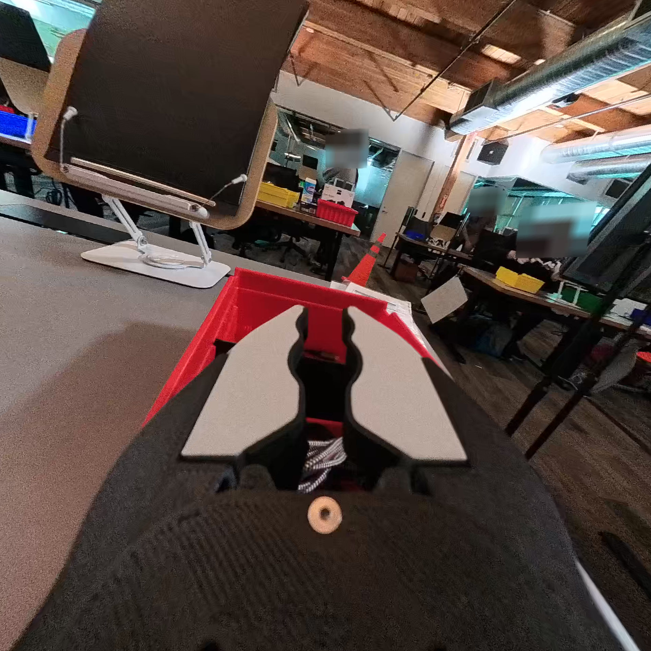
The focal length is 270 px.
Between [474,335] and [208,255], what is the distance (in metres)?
2.612

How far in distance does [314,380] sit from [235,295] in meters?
0.157

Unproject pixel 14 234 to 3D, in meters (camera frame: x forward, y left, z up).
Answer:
(0.488, 0.549, 0.160)

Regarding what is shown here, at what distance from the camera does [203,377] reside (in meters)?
0.086

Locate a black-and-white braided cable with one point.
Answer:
(323, 458)

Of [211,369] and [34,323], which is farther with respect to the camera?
[34,323]

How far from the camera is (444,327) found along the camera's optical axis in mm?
2671

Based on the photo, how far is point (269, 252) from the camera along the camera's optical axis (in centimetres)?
373.4

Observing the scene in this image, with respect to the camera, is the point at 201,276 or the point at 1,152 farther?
the point at 1,152

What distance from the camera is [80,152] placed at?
0.414 meters

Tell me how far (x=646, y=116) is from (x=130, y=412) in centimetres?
735.5

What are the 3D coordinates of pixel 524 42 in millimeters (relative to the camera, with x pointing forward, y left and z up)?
(3309, -2403, 3406)

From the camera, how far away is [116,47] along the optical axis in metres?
0.426

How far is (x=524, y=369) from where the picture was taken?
2562 mm

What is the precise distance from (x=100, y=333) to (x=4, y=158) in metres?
2.297

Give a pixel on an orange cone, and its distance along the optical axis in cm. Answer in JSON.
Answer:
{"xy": [367, 263], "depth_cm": 319.9}

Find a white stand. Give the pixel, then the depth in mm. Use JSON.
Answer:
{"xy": [154, 259], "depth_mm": 529}

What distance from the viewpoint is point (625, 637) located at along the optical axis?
0.197 meters

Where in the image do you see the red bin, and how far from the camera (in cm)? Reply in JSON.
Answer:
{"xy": [268, 302], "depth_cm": 36.9}

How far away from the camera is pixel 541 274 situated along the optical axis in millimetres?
2376
